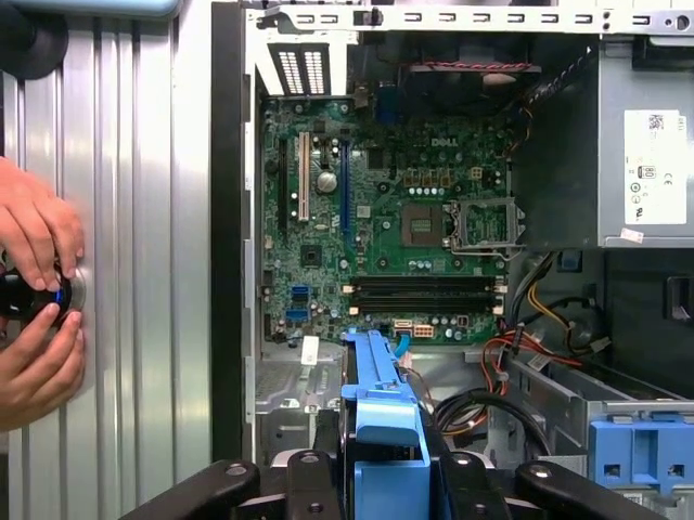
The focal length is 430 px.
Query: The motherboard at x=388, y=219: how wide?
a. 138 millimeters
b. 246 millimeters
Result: b
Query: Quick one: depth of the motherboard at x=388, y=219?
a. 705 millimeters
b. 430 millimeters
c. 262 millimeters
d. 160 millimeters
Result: b
